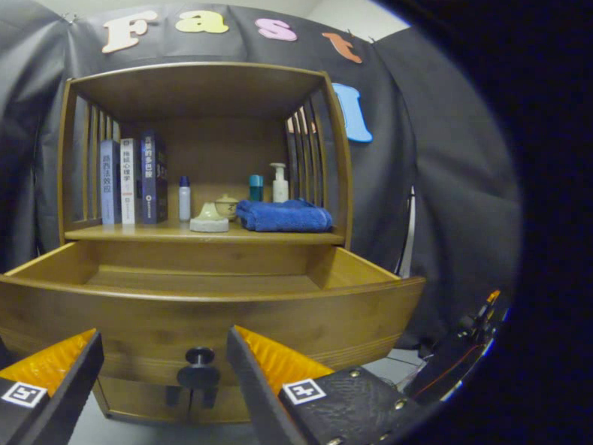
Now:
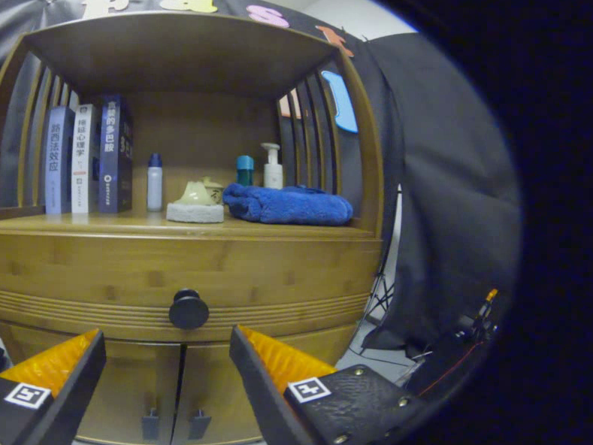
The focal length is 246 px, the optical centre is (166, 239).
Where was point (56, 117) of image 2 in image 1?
[106, 149]
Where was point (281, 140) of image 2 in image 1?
[289, 155]
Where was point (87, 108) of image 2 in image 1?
[129, 142]
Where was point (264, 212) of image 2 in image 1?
[257, 224]
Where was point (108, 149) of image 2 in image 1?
[148, 175]
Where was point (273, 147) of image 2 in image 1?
[280, 166]
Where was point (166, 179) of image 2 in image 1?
[193, 195]
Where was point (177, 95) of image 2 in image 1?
[200, 122]
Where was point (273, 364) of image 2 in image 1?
on the gripper
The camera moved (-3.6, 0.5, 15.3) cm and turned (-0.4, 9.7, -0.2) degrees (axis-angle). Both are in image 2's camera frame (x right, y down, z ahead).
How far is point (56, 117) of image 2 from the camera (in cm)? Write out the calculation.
Same point in image 1: (106, 149)
Lens distortion: too large to triangulate
Depth by eye: about 38.4 cm
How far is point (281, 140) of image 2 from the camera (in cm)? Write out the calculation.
Same point in image 1: (289, 155)
Lens distortion: too large to triangulate
Depth by eye: about 53.8 cm
